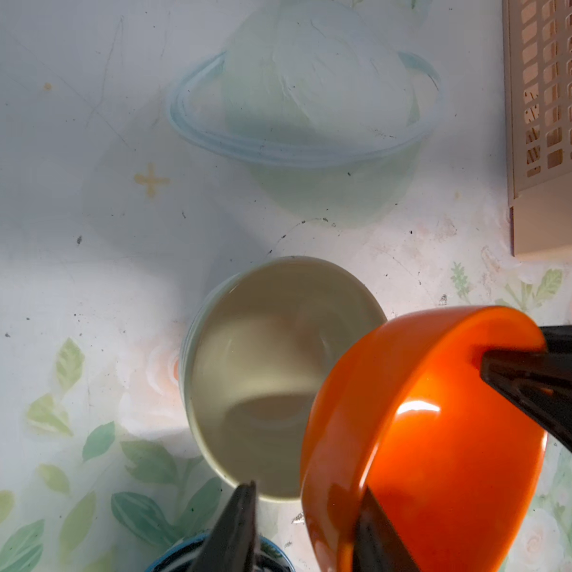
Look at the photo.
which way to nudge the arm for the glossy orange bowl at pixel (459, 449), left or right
Confirmed: right.
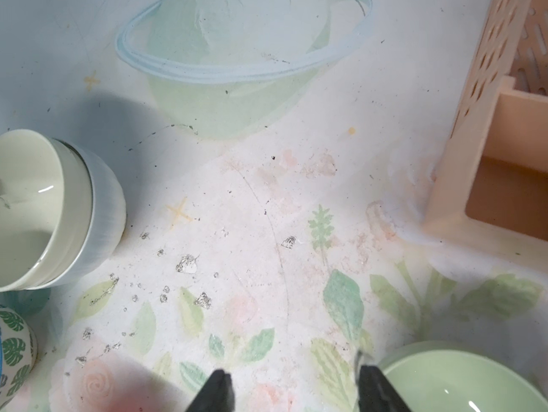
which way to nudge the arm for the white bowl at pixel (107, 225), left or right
Confirmed: left.
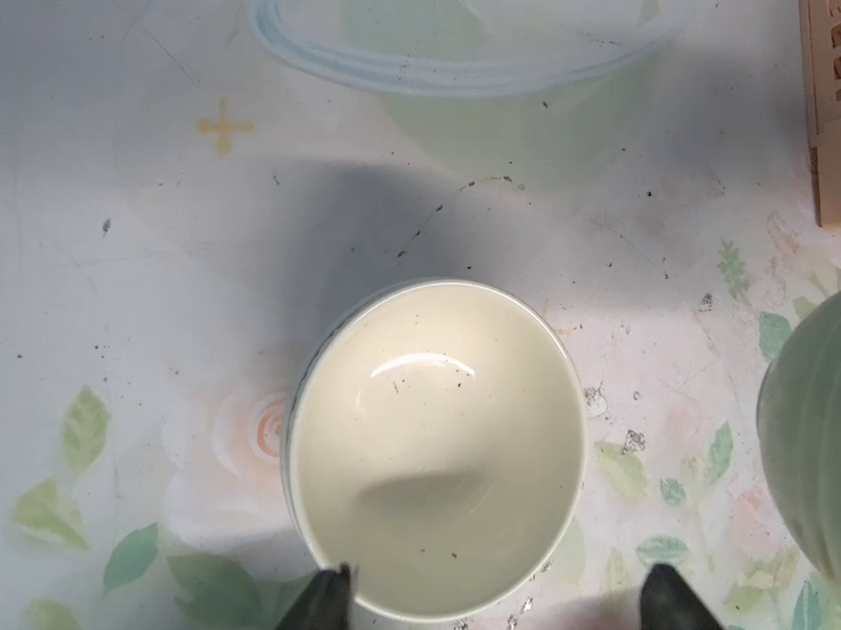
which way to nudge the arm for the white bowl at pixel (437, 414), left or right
Confirmed: left.
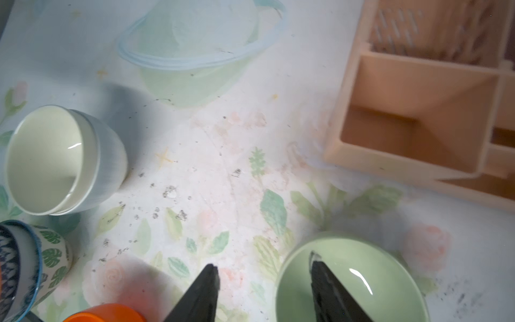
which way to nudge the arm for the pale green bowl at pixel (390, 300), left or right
Confirmed: right.
